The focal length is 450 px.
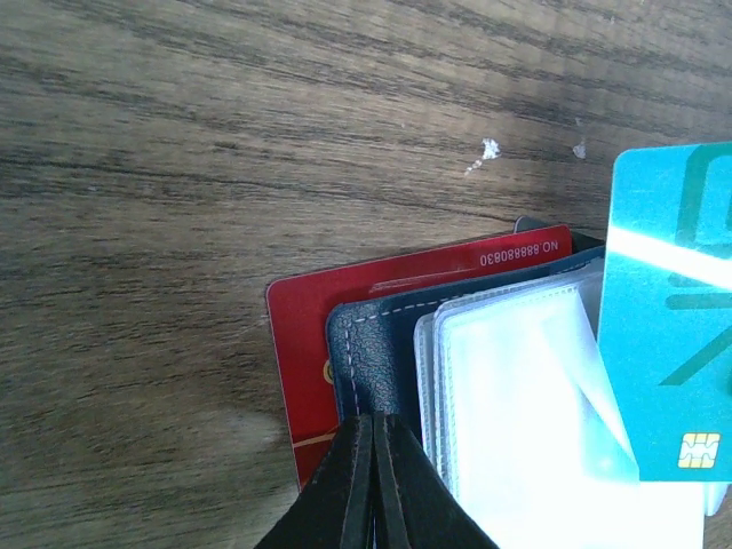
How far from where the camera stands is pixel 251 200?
0.281ft

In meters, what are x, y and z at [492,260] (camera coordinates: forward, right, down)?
(0.112, 0.030, -0.005)

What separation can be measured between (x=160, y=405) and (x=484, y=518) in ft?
0.238

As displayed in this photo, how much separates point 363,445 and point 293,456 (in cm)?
2.4

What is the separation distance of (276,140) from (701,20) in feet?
0.495

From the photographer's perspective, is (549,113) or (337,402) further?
(549,113)

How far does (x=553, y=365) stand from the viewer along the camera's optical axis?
10.2 cm

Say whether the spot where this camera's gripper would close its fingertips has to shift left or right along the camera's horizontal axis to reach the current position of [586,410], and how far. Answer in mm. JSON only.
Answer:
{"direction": "right", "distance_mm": 51}

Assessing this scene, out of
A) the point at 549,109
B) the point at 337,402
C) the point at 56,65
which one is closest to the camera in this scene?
the point at 56,65

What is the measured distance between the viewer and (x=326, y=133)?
0.091 metres

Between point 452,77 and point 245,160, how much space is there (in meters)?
0.053

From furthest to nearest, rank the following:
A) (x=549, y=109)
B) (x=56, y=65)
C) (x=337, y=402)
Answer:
(x=549, y=109) → (x=337, y=402) → (x=56, y=65)

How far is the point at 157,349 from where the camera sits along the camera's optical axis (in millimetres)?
81

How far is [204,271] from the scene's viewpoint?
0.083 m

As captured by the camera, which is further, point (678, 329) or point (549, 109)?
point (549, 109)

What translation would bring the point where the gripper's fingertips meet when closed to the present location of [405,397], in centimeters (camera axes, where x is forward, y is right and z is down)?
(0.1, 0.7, -0.9)

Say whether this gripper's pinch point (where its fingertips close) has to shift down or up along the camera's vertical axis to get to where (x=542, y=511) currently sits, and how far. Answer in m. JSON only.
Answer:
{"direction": "down", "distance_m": 0.021}

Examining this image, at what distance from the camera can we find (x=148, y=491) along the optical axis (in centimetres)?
8.2

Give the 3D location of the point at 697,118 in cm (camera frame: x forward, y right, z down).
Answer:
(14.9, 11.0, -5.4)

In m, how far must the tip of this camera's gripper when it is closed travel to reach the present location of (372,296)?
0.031

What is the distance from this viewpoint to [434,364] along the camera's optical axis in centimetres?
9.1

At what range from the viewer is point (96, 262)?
75mm

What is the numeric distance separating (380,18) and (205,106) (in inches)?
1.66

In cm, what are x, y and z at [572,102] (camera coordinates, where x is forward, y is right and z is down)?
(12.2, 5.5, -4.8)

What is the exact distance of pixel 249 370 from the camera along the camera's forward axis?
8.9 cm

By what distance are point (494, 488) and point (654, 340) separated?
49 millimetres

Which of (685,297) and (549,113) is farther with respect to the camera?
(549,113)
